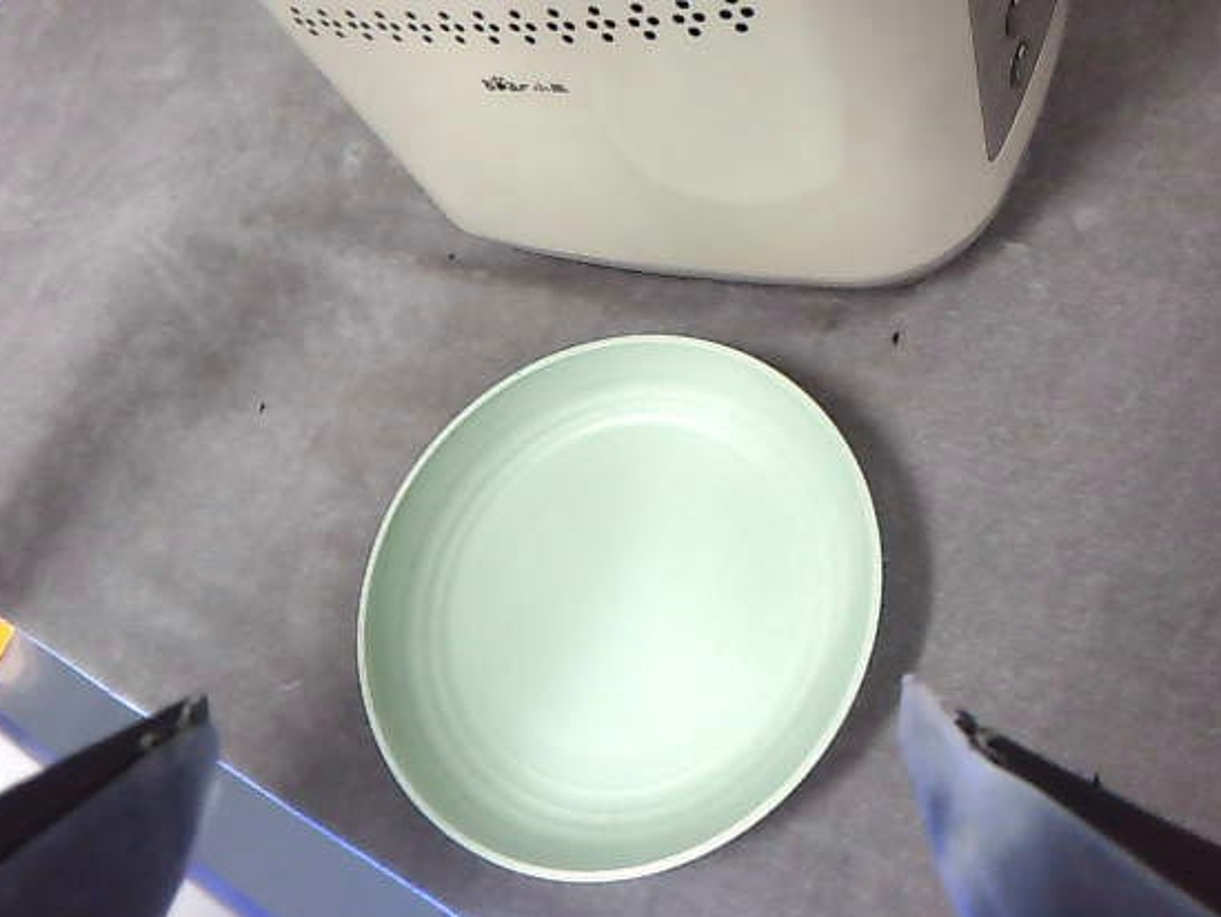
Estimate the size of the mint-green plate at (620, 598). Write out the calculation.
True size ≈ 20.0 cm
Edges: (493, 861), (745, 356)
Apparent size = √((745 - 493)² + (861 - 356)²) = 564 px
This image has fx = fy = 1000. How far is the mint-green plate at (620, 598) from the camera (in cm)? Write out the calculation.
Depth = focal length · true size / apparent size = 1000 · 20.0 / 564 = 35.5 cm
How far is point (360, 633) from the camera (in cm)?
39.0
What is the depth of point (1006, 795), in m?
0.109
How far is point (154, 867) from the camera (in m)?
0.111
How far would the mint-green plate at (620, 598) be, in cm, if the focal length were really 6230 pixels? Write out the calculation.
Depth = focal length · true size / apparent size = 6230 · 20.0 / 564 = 220.9 cm
